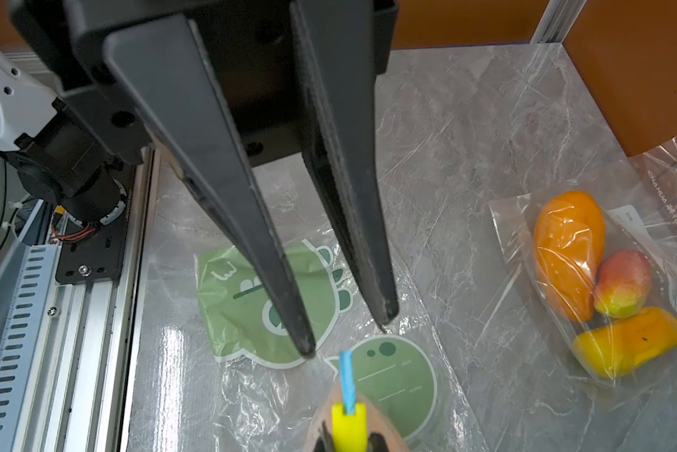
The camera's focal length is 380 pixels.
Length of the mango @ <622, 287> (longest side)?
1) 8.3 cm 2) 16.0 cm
1
